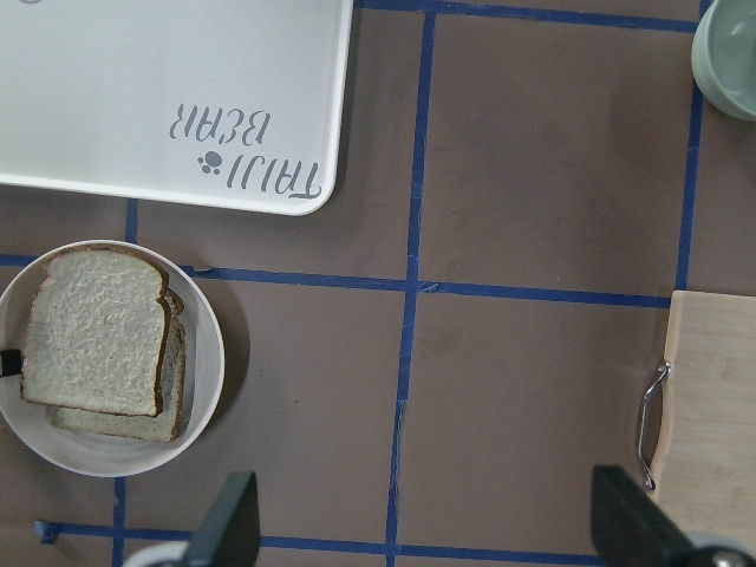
the bread seen at (x=100, y=307) in-plane end effector correction ... Left by 23 centimeters and up by 1 centimeter.
claw alignment to the tray seen at (x=177, y=100) ... Left by 18 centimeters and up by 18 centimeters.
distance, fingertips to the plate seen at (x=88, y=454) ... 41 centimeters.
forward gap from the fingertips along the gripper's pointing direction to the bread seen at (x=100, y=307) ... 27 centimeters.
the tray seen at (x=177, y=100) approach depth from fingertips ... 32 centimeters.
